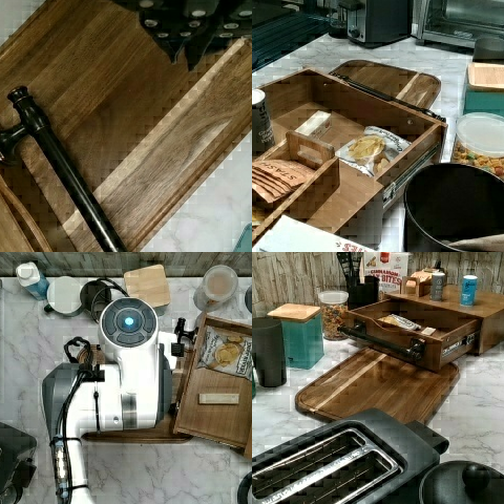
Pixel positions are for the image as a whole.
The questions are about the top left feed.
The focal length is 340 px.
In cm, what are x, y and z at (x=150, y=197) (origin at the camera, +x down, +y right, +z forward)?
(9.0, 3.1, 42.5)

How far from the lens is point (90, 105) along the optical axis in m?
0.443

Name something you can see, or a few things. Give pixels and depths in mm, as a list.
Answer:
- wooden cutting board (145,136): 435 mm

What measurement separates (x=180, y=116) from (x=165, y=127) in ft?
0.076

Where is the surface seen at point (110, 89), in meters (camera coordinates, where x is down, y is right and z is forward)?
(-0.048, -0.021, 0.445)

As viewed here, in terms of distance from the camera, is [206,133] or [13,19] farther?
[13,19]

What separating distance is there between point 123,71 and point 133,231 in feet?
0.672

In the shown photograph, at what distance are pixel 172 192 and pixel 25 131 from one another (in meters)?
0.192

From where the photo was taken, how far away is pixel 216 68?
439mm

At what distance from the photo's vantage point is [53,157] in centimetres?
36.7

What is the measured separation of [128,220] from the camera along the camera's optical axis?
0.423 metres

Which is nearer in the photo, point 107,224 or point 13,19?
point 107,224

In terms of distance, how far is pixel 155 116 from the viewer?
438mm

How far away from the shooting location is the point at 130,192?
427mm

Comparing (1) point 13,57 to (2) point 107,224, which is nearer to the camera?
(2) point 107,224

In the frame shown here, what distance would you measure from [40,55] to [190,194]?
0.267 metres

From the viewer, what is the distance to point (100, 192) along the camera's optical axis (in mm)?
429

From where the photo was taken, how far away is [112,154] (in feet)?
1.423
